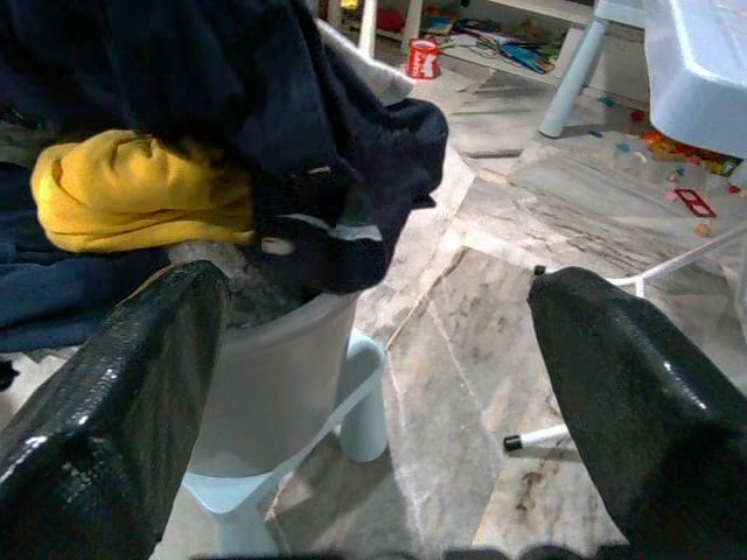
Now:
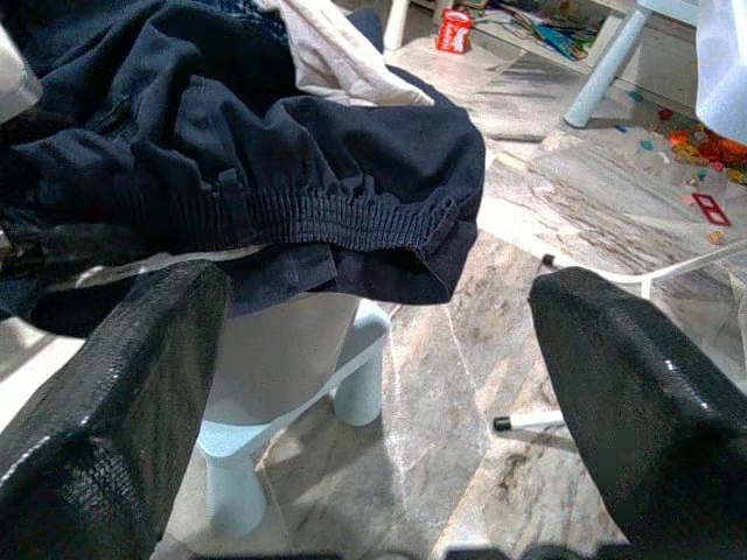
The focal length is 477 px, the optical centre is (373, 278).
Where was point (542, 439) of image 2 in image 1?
[554, 454]
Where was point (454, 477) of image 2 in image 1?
[470, 504]
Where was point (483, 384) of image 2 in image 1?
[489, 404]
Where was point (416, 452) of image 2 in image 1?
[428, 482]
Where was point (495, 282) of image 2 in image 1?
[489, 299]
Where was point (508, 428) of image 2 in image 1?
[519, 447]
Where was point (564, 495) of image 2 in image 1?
[584, 510]
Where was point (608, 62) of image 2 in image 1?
[575, 72]
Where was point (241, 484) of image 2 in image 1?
[250, 537]
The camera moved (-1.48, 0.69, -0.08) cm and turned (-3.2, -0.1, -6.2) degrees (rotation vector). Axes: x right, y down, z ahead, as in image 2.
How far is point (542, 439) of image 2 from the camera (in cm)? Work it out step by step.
In image 1: (554, 454)
Lens distortion: small
Without the rotation = (554, 454) rotated by (3.2, 0.1, 6.2) degrees = (533, 443)
Parallax in x = 533 − 542 = -9 px, too small to triangulate
Estimated depth ≈ 89.2 cm
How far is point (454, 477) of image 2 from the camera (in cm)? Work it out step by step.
In image 1: (470, 504)
Lens distortion: small
Without the rotation = (470, 504) rotated by (3.2, 0.1, 6.2) degrees = (445, 481)
Parallax in x = 445 − 454 = -9 px, too small to triangulate
Estimated depth ≈ 82.2 cm
